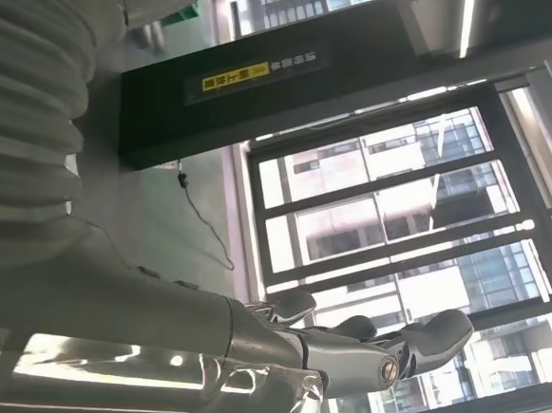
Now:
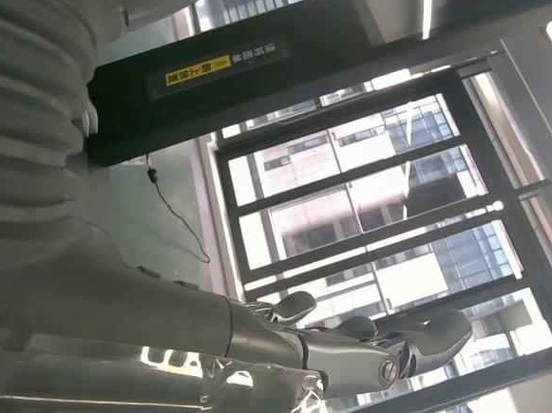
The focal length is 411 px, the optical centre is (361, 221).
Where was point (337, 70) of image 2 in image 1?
[379, 83]
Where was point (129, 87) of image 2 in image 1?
[165, 91]
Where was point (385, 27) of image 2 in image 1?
[430, 38]
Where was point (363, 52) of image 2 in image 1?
[405, 64]
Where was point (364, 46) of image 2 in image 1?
[408, 56]
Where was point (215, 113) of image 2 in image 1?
[249, 120]
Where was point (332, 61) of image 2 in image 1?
[374, 73]
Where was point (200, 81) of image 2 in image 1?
[237, 87]
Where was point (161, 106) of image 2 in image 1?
[196, 112]
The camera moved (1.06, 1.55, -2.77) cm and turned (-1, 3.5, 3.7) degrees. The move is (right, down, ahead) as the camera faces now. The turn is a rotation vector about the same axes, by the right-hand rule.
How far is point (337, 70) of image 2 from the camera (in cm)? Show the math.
In image 1: (379, 83)
Lens distortion: small
Corrected for the turn = (379, 83) rotated by (1, -3.5, -3.7) degrees = (345, 75)
Shift in x = 345 - 337 = 8 px, too small to triangulate
Estimated depth: about 48.6 cm
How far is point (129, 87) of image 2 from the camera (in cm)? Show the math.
In image 1: (165, 91)
Lens distortion: small
Corrected for the turn = (165, 91) rotated by (1, -3.5, -3.7) degrees = (123, 93)
Shift in x = 123 - 129 = -6 px, too small to triangulate
Estimated depth: about 50.6 cm
